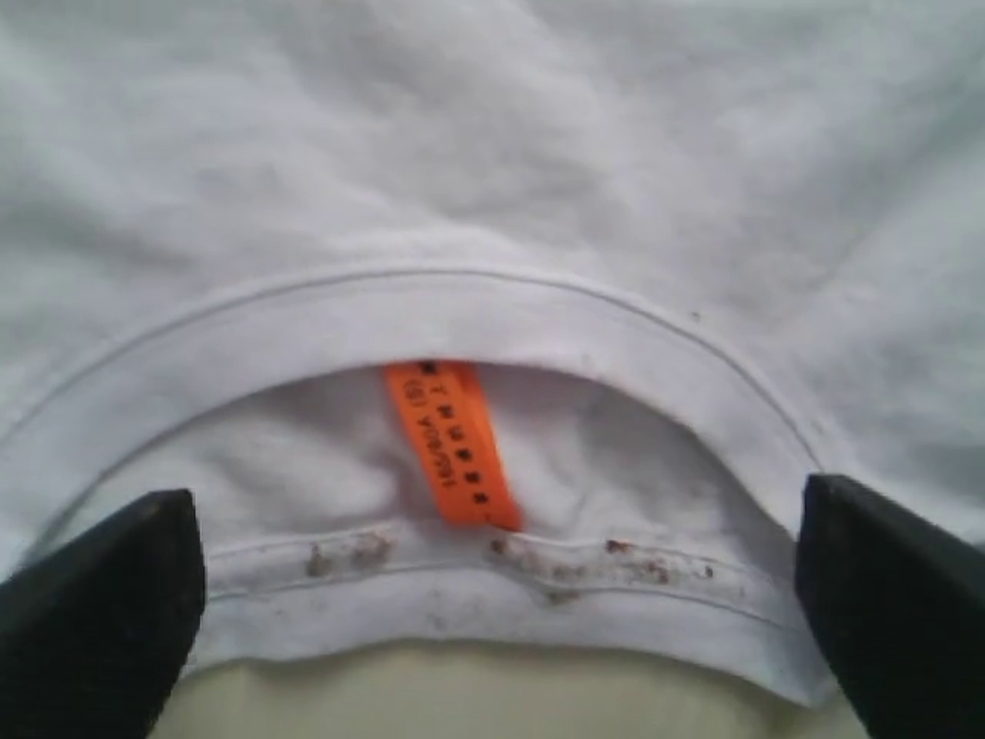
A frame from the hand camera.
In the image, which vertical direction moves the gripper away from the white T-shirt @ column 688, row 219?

down

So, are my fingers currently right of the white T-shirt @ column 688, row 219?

no

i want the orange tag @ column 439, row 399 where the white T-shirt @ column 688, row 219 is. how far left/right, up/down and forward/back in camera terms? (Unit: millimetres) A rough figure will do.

right: 52 / up: 38 / forward: 10

